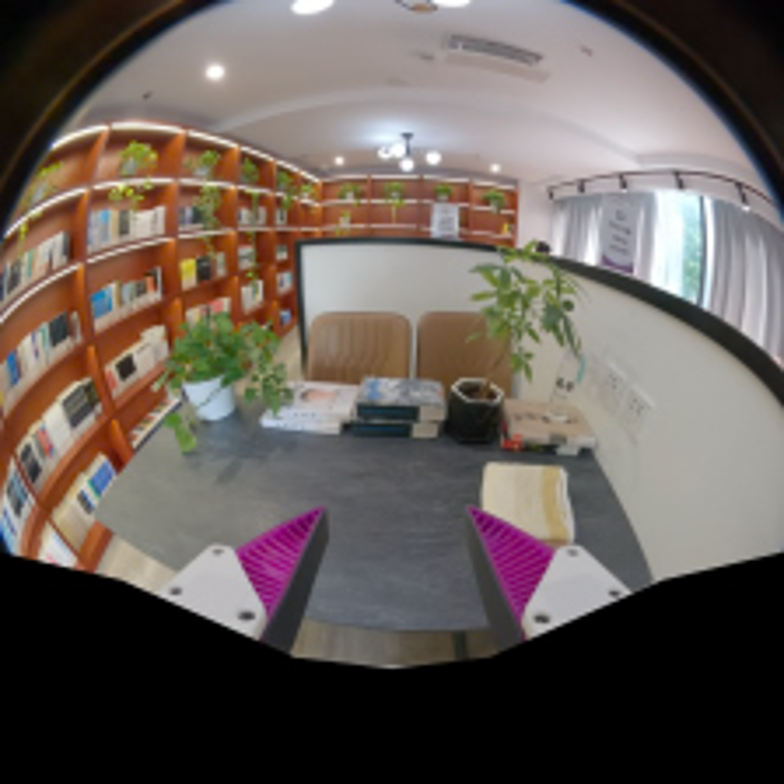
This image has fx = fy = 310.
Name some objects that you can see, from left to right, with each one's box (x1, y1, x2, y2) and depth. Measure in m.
green potted plant: [154, 312, 290, 420]; 0.637 m
white plant pot: [182, 378, 234, 420]; 0.724 m
green potted plant: [242, 158, 259, 186]; 2.114 m
book: [259, 382, 357, 427]; 0.772 m
brown chair: [304, 312, 410, 385]; 1.209 m
green potted plant: [340, 182, 364, 203]; 4.125 m
book: [346, 420, 441, 438]; 0.721 m
book: [357, 378, 444, 424]; 0.711 m
green potted plant: [385, 182, 406, 220]; 4.096 m
brown chair: [416, 312, 511, 396]; 1.231 m
black plant pot: [444, 378, 504, 444]; 0.674 m
beige folded cloth: [480, 462, 574, 546]; 0.500 m
green potted plant: [483, 189, 508, 214]; 3.998 m
book: [500, 399, 598, 455]; 0.689 m
white wall socket: [598, 360, 626, 413]; 0.582 m
white wall socket: [620, 385, 654, 441]; 0.496 m

